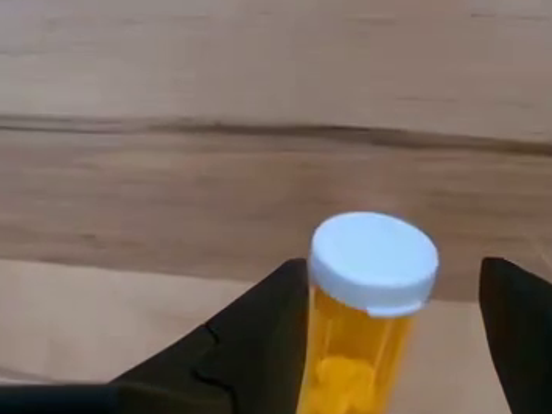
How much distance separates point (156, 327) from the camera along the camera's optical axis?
147 mm

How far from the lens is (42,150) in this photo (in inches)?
4.91

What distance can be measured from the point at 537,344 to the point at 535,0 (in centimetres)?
6.4

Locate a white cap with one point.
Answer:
(373, 260)

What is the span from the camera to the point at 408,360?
138mm

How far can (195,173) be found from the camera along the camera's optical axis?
0.396 ft

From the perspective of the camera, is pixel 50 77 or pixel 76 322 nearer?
pixel 50 77

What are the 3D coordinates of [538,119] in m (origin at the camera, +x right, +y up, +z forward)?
(0.056, 0.019, 0.099)

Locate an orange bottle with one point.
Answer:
(349, 363)

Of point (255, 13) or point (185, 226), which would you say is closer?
point (255, 13)

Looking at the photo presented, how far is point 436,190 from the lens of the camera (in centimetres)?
11.2

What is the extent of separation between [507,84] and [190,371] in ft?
0.265

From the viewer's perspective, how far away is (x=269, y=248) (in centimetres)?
12.7

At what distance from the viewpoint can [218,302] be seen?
13.9 cm

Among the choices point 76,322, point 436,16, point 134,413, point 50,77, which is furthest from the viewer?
point 76,322

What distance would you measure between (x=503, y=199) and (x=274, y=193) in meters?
0.053

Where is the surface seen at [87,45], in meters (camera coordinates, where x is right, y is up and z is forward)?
(-0.038, 0.034, 0.110)

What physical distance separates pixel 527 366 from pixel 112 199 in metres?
0.098

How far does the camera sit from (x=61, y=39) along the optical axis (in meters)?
0.111
